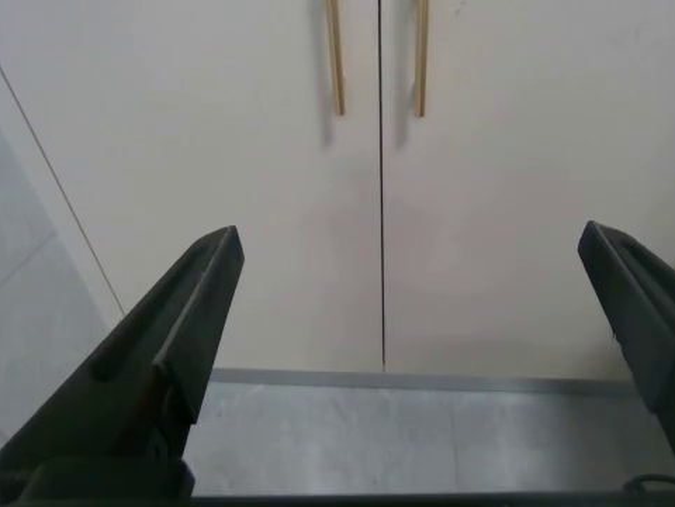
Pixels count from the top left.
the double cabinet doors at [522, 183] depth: 527mm
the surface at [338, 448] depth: 797mm
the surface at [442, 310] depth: 678mm
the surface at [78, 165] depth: 573mm
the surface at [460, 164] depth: 520mm
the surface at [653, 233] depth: 545mm
